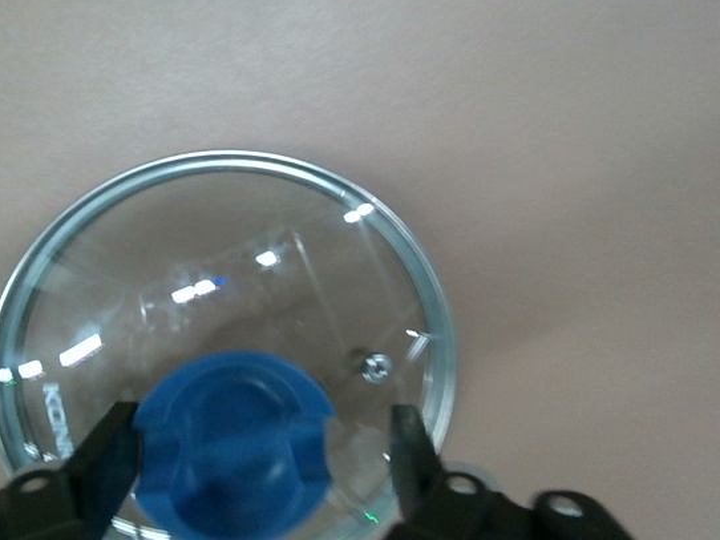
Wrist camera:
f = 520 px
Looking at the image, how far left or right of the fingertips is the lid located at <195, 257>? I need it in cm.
Close to 3.0 centimeters to the left.

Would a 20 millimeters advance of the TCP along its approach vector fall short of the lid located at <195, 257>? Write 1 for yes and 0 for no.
1

